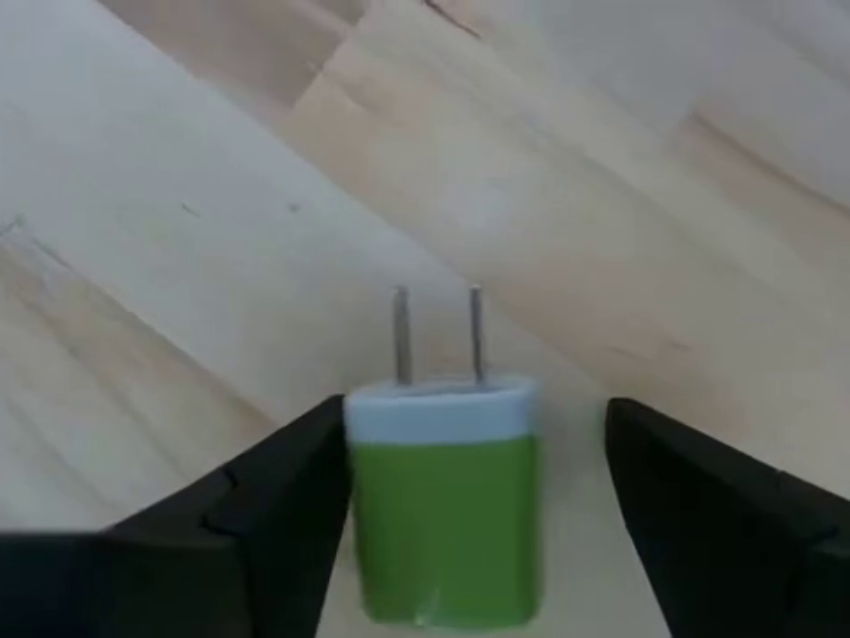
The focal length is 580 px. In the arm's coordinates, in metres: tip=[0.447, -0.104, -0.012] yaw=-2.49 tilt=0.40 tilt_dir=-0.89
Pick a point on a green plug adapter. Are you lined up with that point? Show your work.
Green plug adapter: at (440, 433)
Spot straight below the gripper: (482, 420)
Gap right in the picture ≈ -0.008 m
Gap up in the picture ≈ 0.001 m
Picture right, in the arm's axes = (cos(yaw), sin(yaw)) = (cos(-2.49), sin(-2.49)) = (-0.795, -0.606)
Picture up, in the arm's axes = (-sin(yaw), cos(yaw)) = (0.606, -0.795)
Move = gap right × picture right + gap up × picture up = -0.008 × (-0.795, -0.606) + 0.001 × (0.606, -0.795) = (0.007, 0.004) m
Target = tip + move = (0.447, -0.104) + (0.007, 0.004) = (0.454, -0.100) m
Distance to move = √(0.007² + 0.004²) = 0.008 m
Lined up (within 0.02 m)? 0.008 < 0.02, so yes
